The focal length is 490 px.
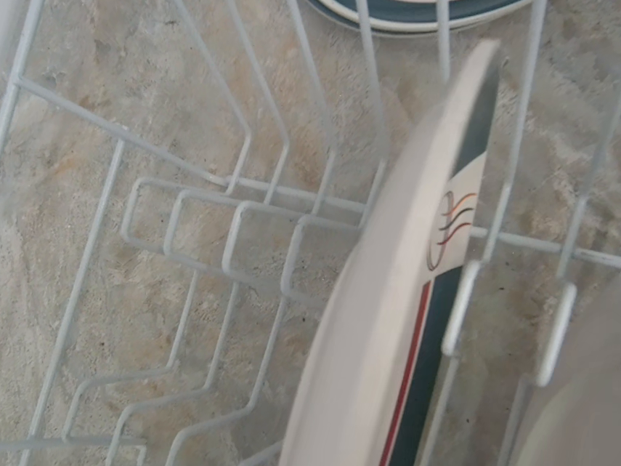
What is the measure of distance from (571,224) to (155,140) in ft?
0.74

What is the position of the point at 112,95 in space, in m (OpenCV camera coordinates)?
(-0.135, -0.086, 0.323)

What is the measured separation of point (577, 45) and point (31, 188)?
334mm

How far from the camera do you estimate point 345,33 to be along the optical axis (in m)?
0.27

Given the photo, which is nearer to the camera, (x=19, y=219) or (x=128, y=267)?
(x=128, y=267)

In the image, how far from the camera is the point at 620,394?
0.12 m

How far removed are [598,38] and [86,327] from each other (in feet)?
0.98

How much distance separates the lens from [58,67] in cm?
34.8

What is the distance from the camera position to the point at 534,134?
226 mm

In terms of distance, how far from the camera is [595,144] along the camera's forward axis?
0.22m

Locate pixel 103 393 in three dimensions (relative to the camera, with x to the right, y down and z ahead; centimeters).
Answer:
(-12.6, 9.1, 27.8)

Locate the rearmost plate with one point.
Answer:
(366,350)

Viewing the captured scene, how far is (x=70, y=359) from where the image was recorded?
0.959 feet

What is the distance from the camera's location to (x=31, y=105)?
1.152 ft

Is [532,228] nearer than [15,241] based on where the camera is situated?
Yes

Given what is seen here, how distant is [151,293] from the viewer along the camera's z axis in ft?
0.92

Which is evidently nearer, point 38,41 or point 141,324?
point 141,324

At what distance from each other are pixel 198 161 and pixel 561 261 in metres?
0.19
